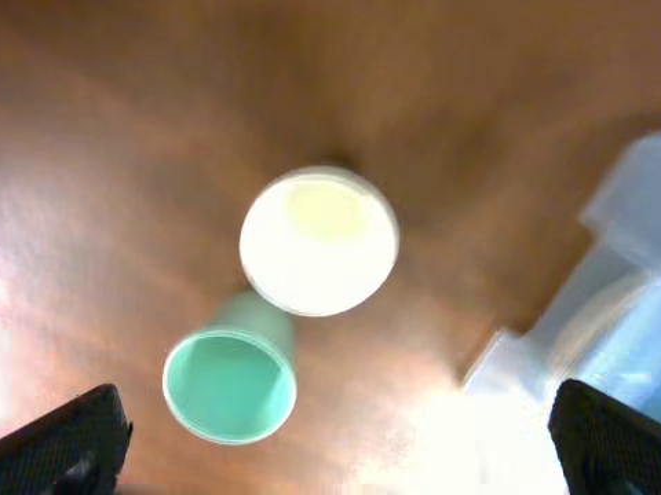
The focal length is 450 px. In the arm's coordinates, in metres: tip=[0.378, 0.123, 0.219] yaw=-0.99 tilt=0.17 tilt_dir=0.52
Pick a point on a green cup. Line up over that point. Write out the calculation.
Green cup: pixel (227, 373)
Going straight down, the gripper lands at: (341, 206)
Offset right in the picture ≈ -0.077 m
Offset up in the picture ≈ -0.111 m
Picture right, in the arm's axes = (cos(yaw), sin(yaw)) = (cos(-0.99), sin(-0.99)) = (0.549, -0.836)
Picture up, in the arm's axes = (-sin(yaw), cos(yaw)) = (0.836, 0.549)
Move = offset right × picture right + offset up × picture up = -0.077 × (0.549, -0.836) + (-0.111) × (0.836, 0.549) = (-0.135, 0.003) m
Target = tip + move = (0.378, 0.123) + (-0.135, 0.003) = (0.243, 0.126) m
Length of the move = √((-0.135)² + 0.003²) = 0.135 m
Lined up before the move (within 0.02 m)? 0.135 ≥ 0.02, so no
